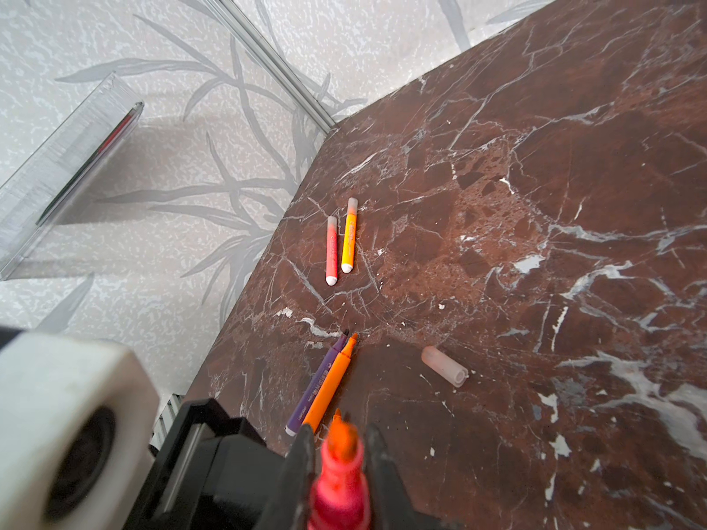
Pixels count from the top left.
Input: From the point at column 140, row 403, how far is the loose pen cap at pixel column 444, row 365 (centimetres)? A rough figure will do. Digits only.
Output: 22
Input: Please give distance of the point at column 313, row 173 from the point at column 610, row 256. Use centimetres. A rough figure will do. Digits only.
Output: 59
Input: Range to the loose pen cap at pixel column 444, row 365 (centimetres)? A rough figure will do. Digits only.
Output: 25
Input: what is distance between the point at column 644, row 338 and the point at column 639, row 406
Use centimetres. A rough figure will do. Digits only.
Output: 4
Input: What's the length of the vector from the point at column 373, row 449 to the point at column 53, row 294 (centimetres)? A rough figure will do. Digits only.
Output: 68
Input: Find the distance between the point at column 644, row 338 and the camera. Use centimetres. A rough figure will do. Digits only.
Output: 19
